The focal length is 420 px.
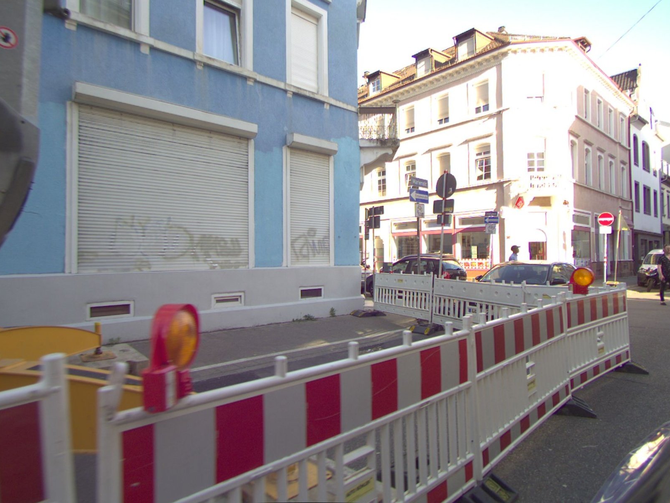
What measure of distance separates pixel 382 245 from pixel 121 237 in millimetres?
22041

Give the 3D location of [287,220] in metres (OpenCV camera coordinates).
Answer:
(-1.07, -0.66, 9.22)

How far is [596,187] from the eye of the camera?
24.7 meters

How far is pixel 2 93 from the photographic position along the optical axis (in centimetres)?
270

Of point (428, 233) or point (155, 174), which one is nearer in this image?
point (155, 174)

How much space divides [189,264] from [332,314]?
378cm

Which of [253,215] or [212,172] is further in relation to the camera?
[253,215]

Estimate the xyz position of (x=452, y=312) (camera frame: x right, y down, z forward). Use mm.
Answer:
(2321, 1168, 8428)

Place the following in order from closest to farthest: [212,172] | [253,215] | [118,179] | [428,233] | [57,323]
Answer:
[57,323], [118,179], [212,172], [253,215], [428,233]

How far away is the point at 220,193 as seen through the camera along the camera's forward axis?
806 cm

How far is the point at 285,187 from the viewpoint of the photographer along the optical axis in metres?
9.22

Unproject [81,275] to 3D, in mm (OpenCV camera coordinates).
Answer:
(-4006, 360, 6323)

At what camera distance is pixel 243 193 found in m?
8.44

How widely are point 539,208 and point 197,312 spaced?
1910 cm

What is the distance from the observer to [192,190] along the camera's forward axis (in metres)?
7.66

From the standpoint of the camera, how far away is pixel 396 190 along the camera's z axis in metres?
26.7

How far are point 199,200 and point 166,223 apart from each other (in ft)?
2.61

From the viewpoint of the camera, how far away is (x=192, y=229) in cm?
764

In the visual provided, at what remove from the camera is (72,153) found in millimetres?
6269

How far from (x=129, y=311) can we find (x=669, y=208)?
46883mm

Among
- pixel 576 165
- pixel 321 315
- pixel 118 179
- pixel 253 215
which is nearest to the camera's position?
pixel 118 179

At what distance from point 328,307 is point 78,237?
550 cm
